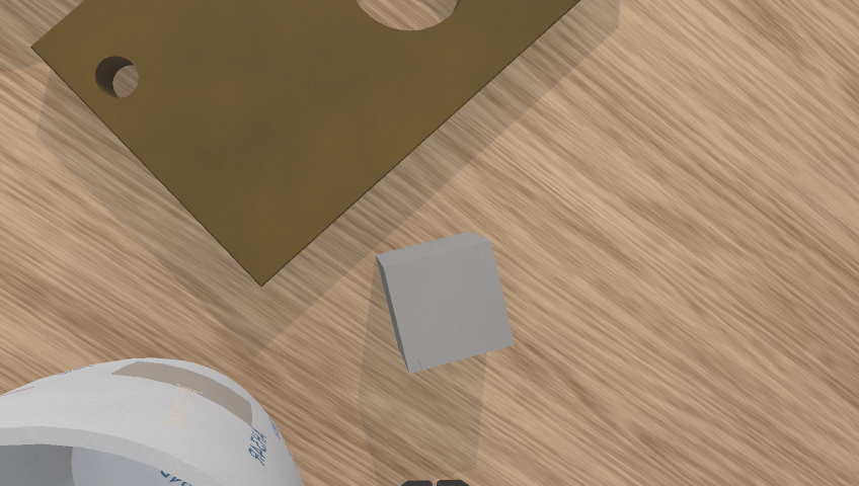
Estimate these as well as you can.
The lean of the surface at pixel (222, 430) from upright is 4 degrees.
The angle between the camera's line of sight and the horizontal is 80 degrees.
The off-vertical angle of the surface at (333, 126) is 90 degrees.
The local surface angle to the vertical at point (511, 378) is 90 degrees.
